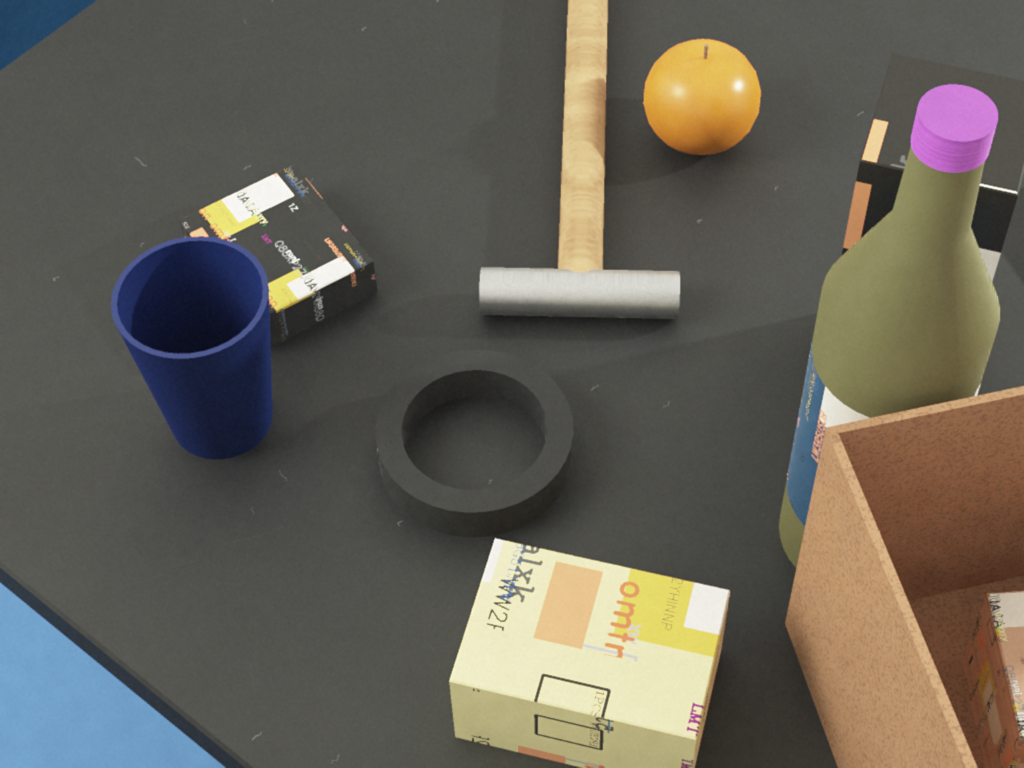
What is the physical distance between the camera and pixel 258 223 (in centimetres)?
101.8

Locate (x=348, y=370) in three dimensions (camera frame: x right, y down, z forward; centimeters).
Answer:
(-9.0, -0.7, 99.1)

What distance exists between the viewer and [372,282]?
3.325ft

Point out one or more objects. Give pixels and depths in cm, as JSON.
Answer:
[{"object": "hammer", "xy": [582, 208], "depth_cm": 102.4}, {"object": "bottle", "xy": [903, 298], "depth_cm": 73.5}]

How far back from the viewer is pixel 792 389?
977 millimetres

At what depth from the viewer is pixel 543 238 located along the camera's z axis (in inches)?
41.13

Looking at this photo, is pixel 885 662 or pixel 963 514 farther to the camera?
pixel 963 514

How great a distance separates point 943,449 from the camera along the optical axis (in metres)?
0.784

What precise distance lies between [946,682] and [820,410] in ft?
0.531

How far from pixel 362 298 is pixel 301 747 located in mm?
274

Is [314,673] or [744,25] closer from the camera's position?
[314,673]

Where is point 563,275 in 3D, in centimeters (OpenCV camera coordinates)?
(2.8, -6.0, 99.4)

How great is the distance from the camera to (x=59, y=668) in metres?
1.833

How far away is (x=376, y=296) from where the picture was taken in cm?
102.2

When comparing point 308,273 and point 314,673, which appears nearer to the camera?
point 314,673

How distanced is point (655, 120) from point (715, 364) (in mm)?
161

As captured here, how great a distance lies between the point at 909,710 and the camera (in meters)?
0.719

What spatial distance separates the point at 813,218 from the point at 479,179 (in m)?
0.198
